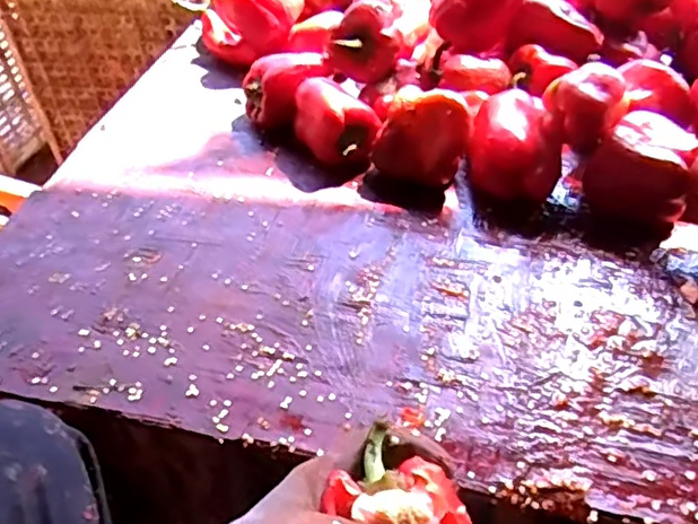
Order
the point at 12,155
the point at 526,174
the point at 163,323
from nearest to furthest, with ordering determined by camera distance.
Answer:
the point at 163,323 < the point at 526,174 < the point at 12,155

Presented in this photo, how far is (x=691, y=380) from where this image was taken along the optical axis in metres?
0.467

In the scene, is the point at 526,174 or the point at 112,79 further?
the point at 112,79

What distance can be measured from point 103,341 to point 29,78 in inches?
30.37

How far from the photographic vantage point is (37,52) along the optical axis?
1.041m

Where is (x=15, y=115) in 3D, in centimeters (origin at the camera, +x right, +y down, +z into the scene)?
(-61.7, -27.0, 119.5)

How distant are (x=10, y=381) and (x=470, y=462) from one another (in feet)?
1.097

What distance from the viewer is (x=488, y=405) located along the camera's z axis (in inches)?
17.82

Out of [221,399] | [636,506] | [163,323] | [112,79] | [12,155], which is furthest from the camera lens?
[12,155]

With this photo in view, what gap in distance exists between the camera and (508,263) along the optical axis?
54.9cm

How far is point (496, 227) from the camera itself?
0.583 metres

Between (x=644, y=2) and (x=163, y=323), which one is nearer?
(x=163, y=323)

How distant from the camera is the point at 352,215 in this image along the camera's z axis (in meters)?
0.596

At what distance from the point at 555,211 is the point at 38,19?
33.51 inches

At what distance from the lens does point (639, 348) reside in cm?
48.6

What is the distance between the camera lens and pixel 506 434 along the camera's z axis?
43.7 centimetres

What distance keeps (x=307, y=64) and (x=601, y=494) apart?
0.481m

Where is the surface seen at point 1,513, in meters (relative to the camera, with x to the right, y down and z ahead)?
(-0.186, 0.135, 0.346)

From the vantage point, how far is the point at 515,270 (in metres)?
0.543

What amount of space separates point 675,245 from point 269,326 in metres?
0.361

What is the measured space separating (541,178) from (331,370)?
0.265 m

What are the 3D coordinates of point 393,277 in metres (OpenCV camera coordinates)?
(0.037, 0.013, 0.539)

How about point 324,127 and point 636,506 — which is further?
point 324,127
